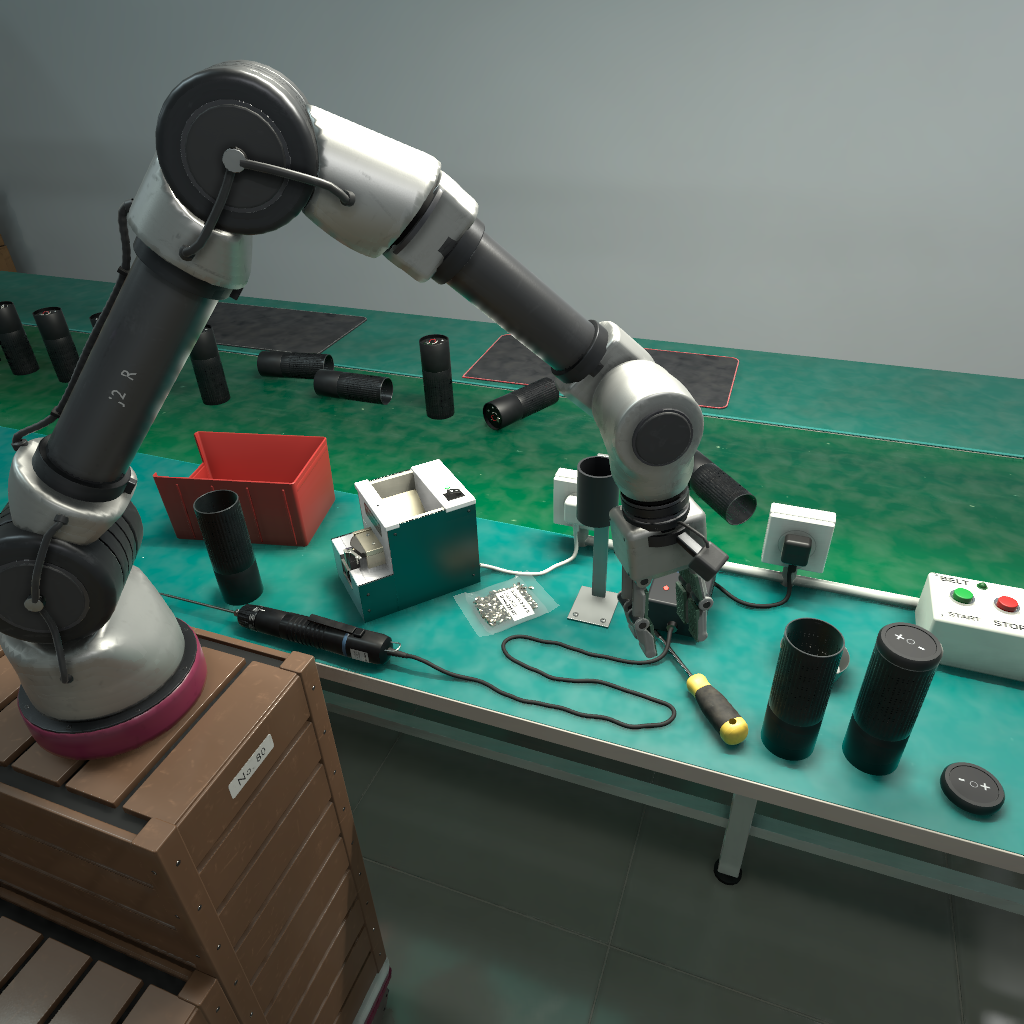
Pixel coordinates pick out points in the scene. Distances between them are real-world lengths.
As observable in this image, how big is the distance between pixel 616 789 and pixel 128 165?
3532mm

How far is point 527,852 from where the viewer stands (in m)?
1.587

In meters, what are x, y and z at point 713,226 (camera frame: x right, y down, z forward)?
(0.730, -1.034, 2.752)

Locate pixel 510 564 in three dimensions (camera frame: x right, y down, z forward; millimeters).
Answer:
(-2, 82, 1180)

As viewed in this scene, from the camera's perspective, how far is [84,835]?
28.39 inches

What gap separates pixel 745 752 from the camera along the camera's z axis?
0.878 metres

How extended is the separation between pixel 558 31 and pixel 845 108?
985 mm

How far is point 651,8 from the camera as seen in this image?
2.462m

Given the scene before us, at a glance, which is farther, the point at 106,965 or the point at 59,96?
the point at 59,96

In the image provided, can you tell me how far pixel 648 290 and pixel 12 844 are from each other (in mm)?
2690

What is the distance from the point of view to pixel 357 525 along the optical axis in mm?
1280

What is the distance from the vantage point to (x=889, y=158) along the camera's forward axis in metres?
2.454

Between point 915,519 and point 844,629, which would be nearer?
point 844,629

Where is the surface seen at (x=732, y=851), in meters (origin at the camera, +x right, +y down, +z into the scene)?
(0.426, 0.655, 1.467)

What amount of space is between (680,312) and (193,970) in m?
2.684

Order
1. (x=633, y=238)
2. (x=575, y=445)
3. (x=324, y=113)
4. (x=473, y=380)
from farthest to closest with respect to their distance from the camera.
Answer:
(x=633, y=238), (x=473, y=380), (x=575, y=445), (x=324, y=113)

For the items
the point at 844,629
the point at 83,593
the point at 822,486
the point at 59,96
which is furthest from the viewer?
the point at 59,96

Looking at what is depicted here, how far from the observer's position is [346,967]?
1124 millimetres

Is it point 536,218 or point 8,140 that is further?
point 8,140

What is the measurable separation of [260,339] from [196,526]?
0.905m

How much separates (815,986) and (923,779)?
76.2cm

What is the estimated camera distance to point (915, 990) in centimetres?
134.9

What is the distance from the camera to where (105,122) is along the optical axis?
3.416m
